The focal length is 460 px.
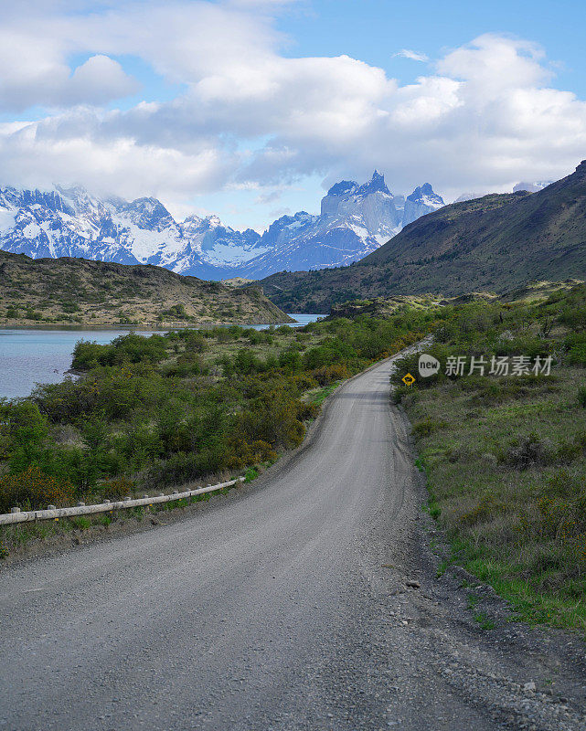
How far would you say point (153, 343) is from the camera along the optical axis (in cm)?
6366

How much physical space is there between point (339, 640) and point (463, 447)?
14020mm

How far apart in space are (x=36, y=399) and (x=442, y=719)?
2970 cm

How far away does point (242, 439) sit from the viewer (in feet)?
68.5

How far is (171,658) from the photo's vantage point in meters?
5.73

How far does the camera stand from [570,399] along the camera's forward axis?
24.1 m

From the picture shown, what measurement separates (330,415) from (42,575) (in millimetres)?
22669

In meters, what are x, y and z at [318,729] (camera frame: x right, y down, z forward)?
(0.26, 3.67, 4.59)

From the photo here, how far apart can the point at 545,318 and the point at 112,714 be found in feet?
185

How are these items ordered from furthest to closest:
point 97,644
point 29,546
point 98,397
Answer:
point 98,397 → point 29,546 → point 97,644

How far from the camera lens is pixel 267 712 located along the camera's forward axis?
4.82 metres

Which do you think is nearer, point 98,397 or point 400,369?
point 98,397

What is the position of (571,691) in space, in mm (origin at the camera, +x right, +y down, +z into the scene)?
(2880, 3366, 4703)

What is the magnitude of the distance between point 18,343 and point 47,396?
59.2m

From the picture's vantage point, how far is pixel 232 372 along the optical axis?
4962 cm

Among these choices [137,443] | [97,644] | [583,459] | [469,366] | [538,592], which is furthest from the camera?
[469,366]

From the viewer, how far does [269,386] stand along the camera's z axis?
3509cm

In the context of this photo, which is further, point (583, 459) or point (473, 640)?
point (583, 459)

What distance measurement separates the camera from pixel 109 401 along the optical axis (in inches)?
1178

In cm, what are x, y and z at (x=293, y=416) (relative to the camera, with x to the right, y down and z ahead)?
(0, 265, 2375)

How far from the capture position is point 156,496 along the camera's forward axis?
41.4ft

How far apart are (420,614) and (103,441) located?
12.4 m

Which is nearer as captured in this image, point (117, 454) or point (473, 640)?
point (473, 640)
